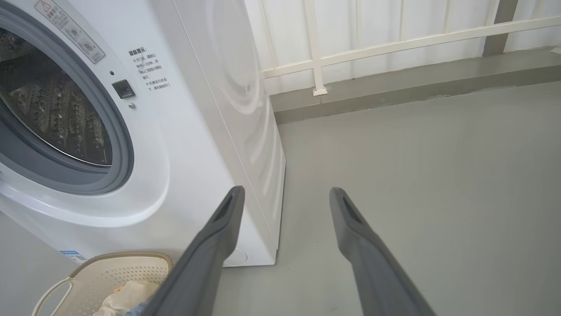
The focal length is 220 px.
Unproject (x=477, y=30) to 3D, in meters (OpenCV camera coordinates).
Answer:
(0.778, -0.502, 0.805)

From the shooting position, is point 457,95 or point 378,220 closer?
point 378,220

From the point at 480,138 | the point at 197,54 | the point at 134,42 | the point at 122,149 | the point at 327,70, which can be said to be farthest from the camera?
the point at 327,70

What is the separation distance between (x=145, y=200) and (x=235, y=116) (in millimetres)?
229

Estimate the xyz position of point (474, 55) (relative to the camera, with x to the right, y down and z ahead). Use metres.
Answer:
(0.910, -0.476, 0.970)

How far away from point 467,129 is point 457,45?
53.5 cm

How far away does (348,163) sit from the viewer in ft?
2.333

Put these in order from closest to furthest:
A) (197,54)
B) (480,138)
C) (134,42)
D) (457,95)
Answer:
(134,42), (197,54), (480,138), (457,95)

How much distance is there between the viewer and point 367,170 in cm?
66.5

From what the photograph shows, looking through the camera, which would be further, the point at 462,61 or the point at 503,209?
the point at 462,61

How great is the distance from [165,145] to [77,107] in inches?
16.52

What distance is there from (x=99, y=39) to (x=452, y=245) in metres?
0.667

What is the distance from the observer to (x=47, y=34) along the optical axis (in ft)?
0.752

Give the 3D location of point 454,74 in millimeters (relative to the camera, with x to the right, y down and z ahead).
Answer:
(726, -345, 875)

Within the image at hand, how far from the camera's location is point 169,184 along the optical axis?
34.2 cm

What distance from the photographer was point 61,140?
0.458m

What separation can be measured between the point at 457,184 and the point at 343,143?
1.194 ft

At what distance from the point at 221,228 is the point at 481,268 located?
1.748 ft

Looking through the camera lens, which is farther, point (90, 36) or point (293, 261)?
point (293, 261)

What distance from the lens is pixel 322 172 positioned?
71.1 cm

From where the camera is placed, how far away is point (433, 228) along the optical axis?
470 mm

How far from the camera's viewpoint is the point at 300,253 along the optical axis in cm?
50.5

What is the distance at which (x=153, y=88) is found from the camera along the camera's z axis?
0.247 m
